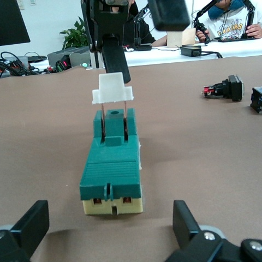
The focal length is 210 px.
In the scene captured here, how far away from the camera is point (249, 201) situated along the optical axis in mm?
163

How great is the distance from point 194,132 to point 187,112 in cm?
6.9

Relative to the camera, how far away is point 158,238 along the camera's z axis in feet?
0.452

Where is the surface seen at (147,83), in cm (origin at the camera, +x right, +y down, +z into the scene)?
(3.9, -11.2, 50.3)

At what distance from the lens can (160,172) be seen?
20.0cm

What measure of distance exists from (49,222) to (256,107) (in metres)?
0.308

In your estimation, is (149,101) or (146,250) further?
(149,101)

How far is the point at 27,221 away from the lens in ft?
0.388

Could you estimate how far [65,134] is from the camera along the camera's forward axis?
288mm

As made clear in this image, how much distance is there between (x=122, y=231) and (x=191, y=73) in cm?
49.5

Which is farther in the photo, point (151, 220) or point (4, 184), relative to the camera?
point (4, 184)

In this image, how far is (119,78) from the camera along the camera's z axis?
213 millimetres

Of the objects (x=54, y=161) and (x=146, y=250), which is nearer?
(x=146, y=250)

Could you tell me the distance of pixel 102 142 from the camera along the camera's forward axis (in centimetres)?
19.8

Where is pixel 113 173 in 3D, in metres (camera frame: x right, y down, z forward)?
(-0.013, 0.031, 0.155)

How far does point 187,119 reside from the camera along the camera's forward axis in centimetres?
30.6

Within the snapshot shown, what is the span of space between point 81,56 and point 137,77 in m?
0.334
